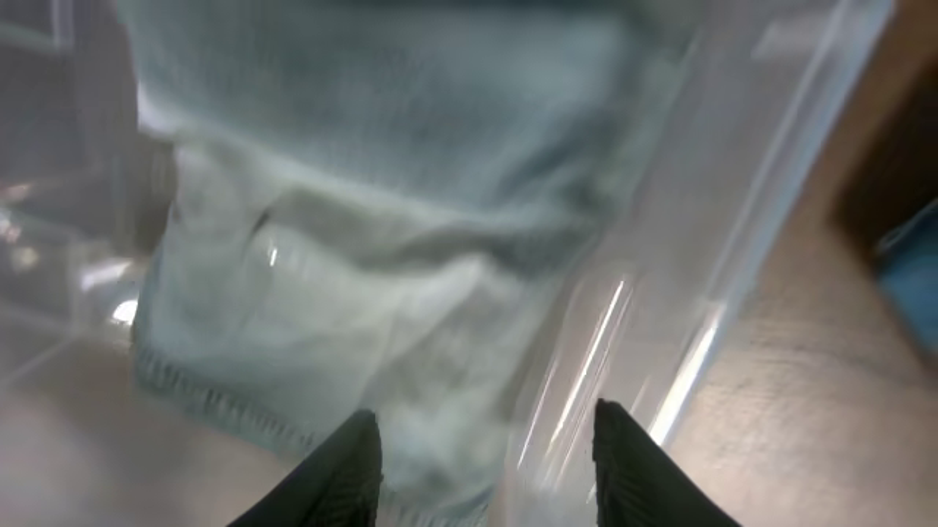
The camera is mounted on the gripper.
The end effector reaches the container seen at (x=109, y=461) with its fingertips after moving 0.260 meters left, 0.204 meters down and 0.177 meters forward.
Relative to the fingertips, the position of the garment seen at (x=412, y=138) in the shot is higher.
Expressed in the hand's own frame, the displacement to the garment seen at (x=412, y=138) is 0.025 meters left, 0.031 meters up and 0.154 meters forward.
